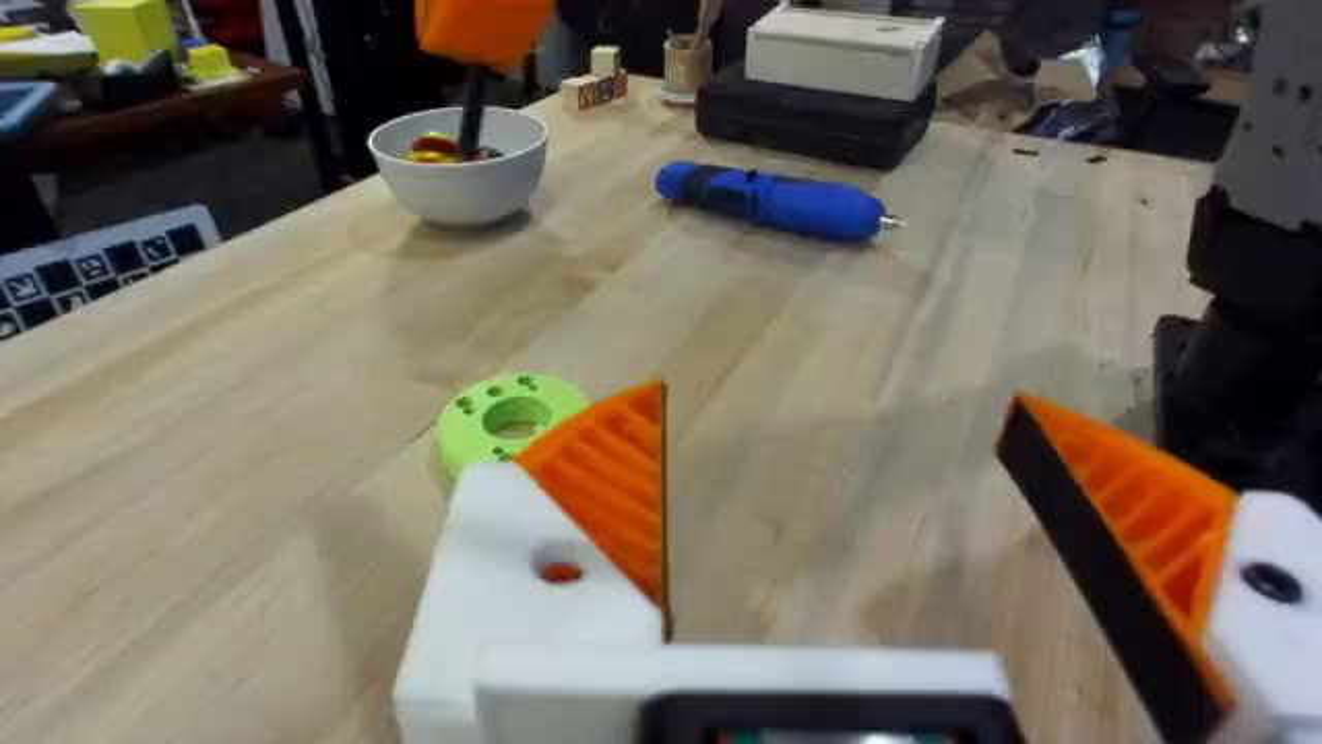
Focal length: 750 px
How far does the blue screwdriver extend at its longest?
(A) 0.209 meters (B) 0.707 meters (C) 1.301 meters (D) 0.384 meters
(A)
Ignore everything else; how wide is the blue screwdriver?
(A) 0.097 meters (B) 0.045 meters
(B)
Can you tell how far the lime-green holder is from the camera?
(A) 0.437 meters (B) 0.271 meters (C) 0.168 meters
(A)
